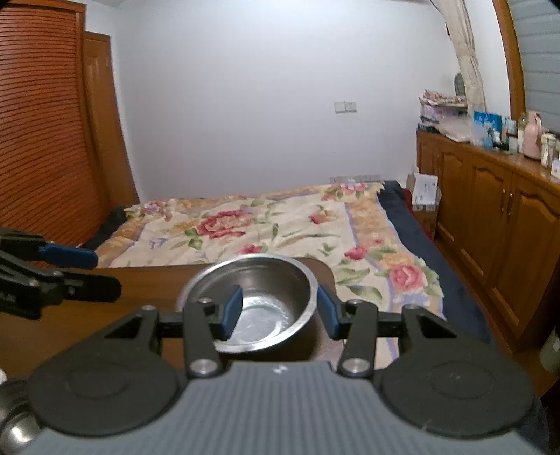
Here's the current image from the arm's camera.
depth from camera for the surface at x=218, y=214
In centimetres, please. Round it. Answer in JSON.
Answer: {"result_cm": 121}
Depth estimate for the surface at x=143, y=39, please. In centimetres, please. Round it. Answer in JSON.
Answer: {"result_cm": 152}
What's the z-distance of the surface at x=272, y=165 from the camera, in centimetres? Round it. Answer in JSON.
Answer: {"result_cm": 200}
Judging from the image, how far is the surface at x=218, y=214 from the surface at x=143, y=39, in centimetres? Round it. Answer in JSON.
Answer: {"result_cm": 182}
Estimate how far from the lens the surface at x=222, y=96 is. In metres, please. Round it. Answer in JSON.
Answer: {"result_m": 1.76}
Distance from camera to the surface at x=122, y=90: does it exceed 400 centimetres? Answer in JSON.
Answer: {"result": false}
